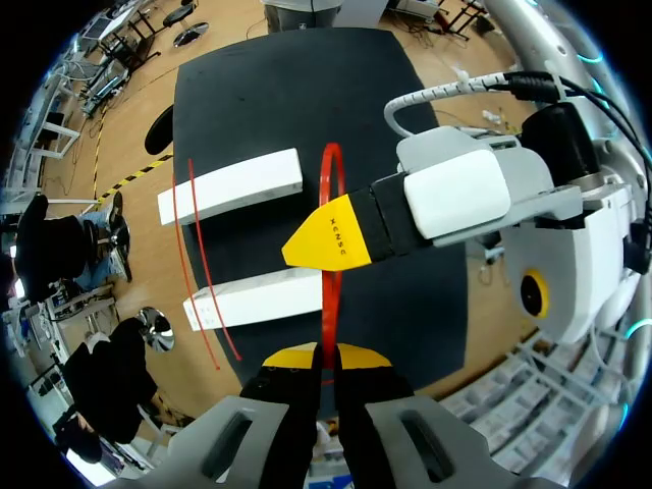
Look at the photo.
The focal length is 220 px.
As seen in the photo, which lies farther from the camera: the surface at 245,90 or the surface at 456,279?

The surface at 456,279

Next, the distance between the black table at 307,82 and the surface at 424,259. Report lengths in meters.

0.533 m

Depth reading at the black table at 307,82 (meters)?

0.410 m

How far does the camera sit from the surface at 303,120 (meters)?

0.425 m

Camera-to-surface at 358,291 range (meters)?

0.488 m

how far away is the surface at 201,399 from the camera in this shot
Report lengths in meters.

1.270 m

